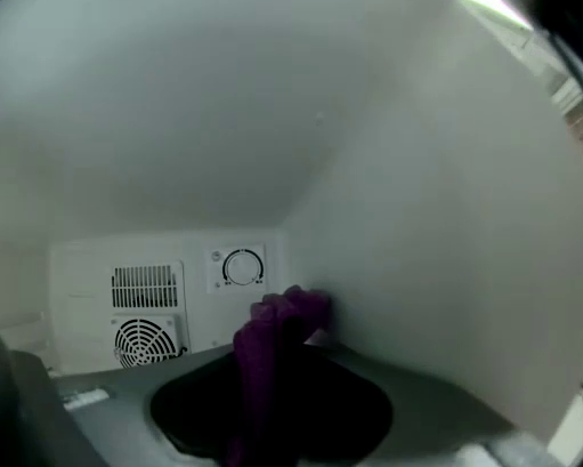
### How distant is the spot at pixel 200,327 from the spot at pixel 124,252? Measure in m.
0.122 m or so.

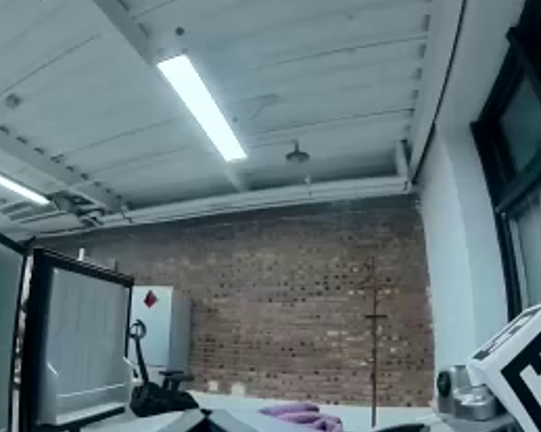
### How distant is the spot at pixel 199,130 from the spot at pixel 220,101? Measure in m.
0.606 m or so.

